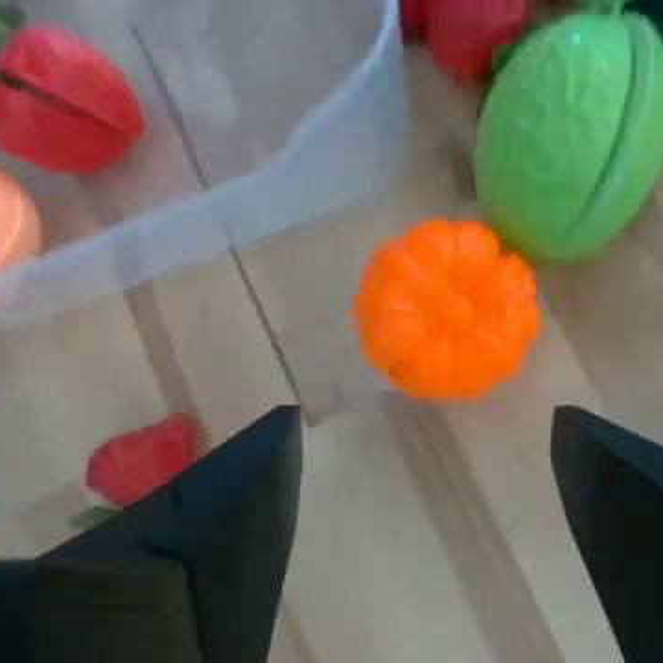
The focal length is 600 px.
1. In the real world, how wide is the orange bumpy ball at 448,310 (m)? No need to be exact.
Around 0.05 m.
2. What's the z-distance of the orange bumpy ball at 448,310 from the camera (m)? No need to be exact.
Around 0.16 m.
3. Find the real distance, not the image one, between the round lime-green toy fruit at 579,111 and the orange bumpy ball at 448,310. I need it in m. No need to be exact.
Around 0.06 m.
